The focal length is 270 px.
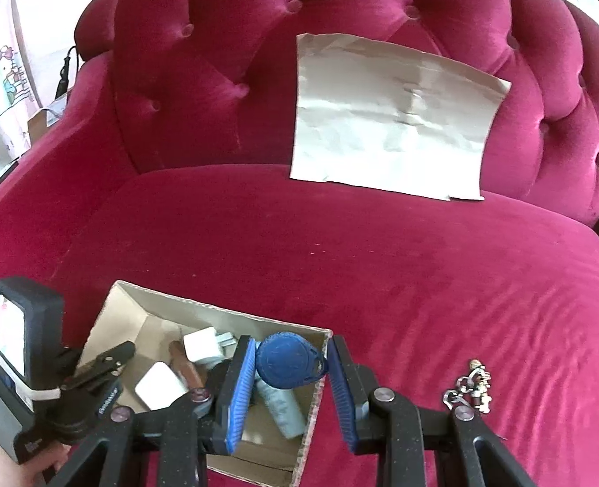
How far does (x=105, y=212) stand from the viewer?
1.364 ft

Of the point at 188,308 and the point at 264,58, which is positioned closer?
the point at 188,308

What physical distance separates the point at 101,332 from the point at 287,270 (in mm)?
209

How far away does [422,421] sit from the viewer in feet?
0.203

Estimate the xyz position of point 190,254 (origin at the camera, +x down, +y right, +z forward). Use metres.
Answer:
(0.012, -0.138, 0.326)

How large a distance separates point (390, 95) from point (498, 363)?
1.196ft

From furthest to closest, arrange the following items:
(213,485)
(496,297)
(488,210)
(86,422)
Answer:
(488,210) → (496,297) → (213,485) → (86,422)

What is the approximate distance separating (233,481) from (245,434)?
4.8cm

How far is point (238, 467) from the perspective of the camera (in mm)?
144

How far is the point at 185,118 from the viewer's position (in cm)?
42.9

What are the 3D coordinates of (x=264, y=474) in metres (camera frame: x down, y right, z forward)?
(0.164, -0.024, 0.142)

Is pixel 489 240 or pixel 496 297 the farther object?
pixel 489 240

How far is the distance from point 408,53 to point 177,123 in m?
0.400

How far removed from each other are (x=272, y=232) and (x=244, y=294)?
0.091 meters

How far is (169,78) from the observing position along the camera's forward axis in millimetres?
383

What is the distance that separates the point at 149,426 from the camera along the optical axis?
0.056 meters

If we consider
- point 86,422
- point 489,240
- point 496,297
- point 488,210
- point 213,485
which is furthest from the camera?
point 488,210

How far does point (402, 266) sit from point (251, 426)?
0.228m

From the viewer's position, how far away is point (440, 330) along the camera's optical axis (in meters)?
0.240

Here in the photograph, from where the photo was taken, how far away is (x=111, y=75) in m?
0.376

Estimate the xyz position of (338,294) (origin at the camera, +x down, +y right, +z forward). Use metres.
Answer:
(0.053, 0.040, 0.276)

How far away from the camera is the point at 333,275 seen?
0.955 feet

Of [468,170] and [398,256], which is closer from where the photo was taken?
[398,256]
